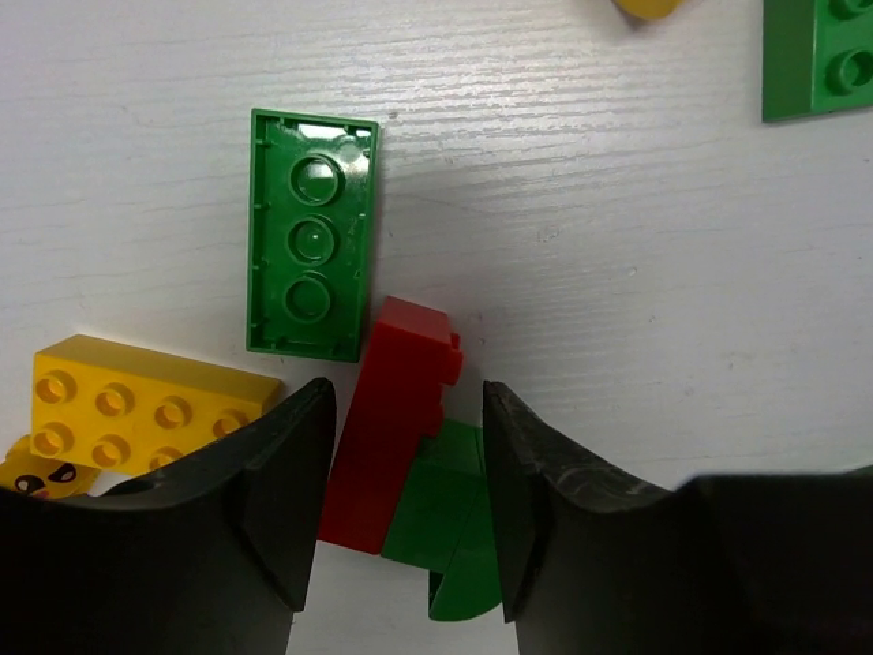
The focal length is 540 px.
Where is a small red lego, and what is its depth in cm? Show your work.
Pixel: (413, 358)
Edges: (348, 415), (420, 438)
Size in the image = √((420 - 348)² + (438 - 415)²) = 76 px
True size ≈ 1.9 cm
Depth = focal length × true size / size in the image = 540 × 1.9 / 76 = 13.5 cm
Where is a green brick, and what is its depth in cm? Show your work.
Pixel: (314, 163)
Edges: (301, 355), (316, 117)
Size in the image = √((316 - 301)² + (355 - 117)²) = 238 px
True size ≈ 6.4 cm
Depth = focal length × true size / size in the image = 540 × 6.4 / 238 = 14.5 cm
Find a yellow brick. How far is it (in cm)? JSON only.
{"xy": [119, 408], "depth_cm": 14.8}
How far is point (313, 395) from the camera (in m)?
0.129
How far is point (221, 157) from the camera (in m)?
0.148
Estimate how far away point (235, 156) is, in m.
0.148
